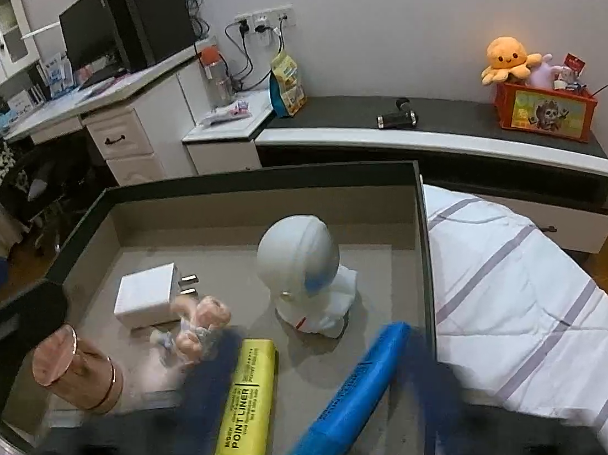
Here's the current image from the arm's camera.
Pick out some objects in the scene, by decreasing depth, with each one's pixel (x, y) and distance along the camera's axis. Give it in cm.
yellow snack bag: [287, 95], 113.3 cm
white power adapter: [265, 33], 111.1 cm
small baby figurine: [565, 78], 80.7 cm
orange octopus plush: [506, 57], 78.5 cm
white power adapter: [145, 297], 21.5 cm
small baby figurine: [170, 354], 16.7 cm
white astronaut figurine: [298, 256], 16.4 cm
rose gold metal cylinder: [70, 367], 15.1 cm

